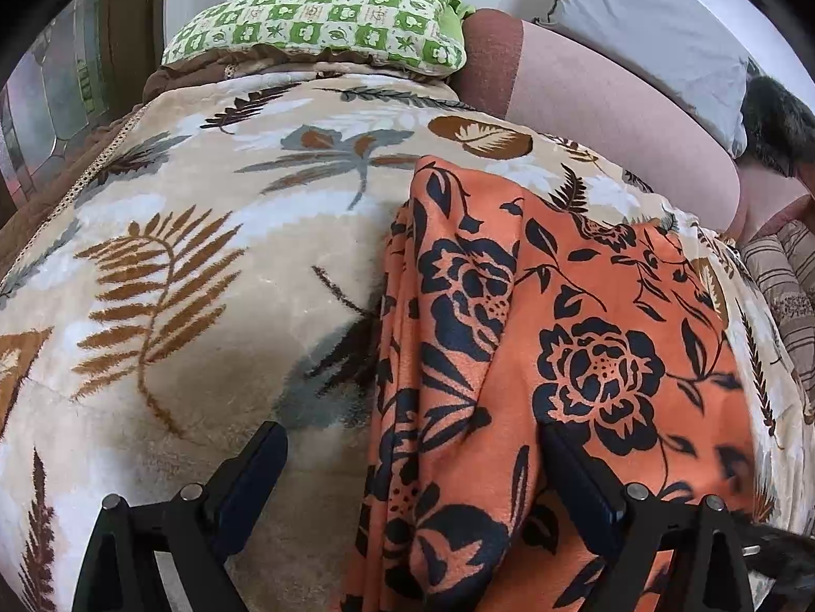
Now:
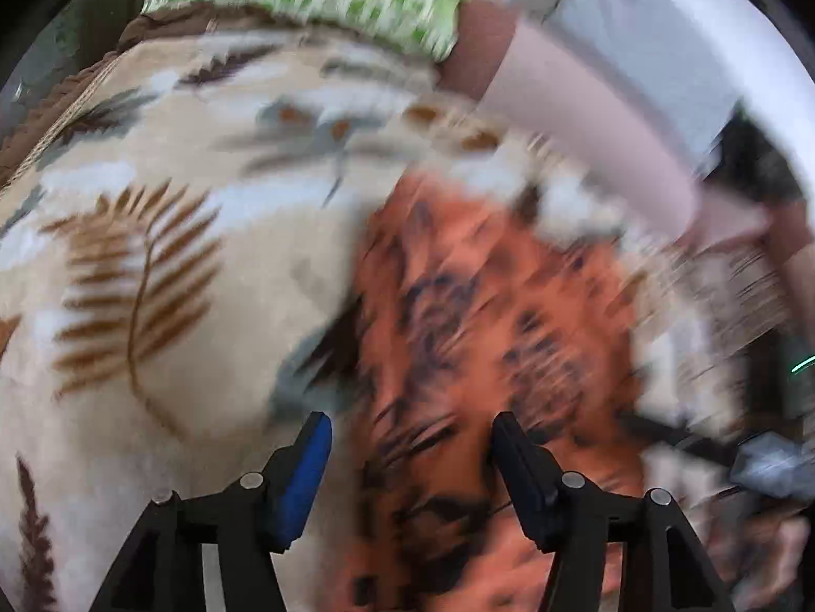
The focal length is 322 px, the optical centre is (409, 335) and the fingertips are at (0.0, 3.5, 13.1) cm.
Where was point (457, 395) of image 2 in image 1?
[483, 381]
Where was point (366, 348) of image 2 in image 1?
[382, 338]
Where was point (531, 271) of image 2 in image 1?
[573, 246]
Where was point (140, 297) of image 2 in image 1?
[160, 306]
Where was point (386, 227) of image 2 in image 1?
[407, 215]
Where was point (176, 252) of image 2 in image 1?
[197, 264]
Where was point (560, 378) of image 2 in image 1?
[617, 360]
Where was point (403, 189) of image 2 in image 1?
[418, 170]
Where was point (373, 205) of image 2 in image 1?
[400, 203]
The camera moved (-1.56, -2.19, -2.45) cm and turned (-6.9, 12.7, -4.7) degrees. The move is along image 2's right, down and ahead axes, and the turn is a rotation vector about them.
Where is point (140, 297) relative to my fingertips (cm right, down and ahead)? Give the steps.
In image 1: (160, 306)
Lens distortion: large, but it mostly cancels out here
Without the rotation = (160, 306) rotated by (6.9, -12.7, 4.7) degrees = (16, 224)
Parallax in x = 16 − 140 = -124 px
Pixels from centre = 16 − 409 = -393 px
Depth = (focal length × move right − pixels from centre × move ahead) / parallax = (322 × (-1.56) − (-393) × (-2.45)) / (-124) = (-502.32 − 962.85) / (-124) = -1465.17 / (-124) = 11.8 cm
Right of the camera ≈ -13.4 cm
Down from the camera ≈ -1.9 cm
Offset = (right, down, depth) − fingertips = (-13.4, -1.9, 11.8) − (0.0, 3.5, 13.1) = (-13.4, -5.4, -1.3) cm
Between the fingers? no
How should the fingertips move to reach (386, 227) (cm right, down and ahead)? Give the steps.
In image 1: (407, 215)
Lens distortion: small
Without the rotation = (407, 215) rotated by (6.9, -12.7, 4.7) degrees = (345, 162)
Parallax in y = 162 − 227 = -65 px
Pixels from centre = 162 − 335 = -173 px
Depth = (focal length × move down − pixels from centre × move ahead) / parallax = (322 × (-2.19) − (-173) × (-2.45)) / (-65) = (-705.18 − 423.85) / (-65) = -1129.03 / (-65) = 17.4 cm
Right of the camera ≈ -1.3 cm
Down from the camera ≈ -6.1 cm
Offset = (right, down, depth) − fingertips = (-1.3, -6.1, 17.4) − (0.0, 3.5, 13.1) = (-1.3, -9.6, 4.3) cm
Between the fingers? no
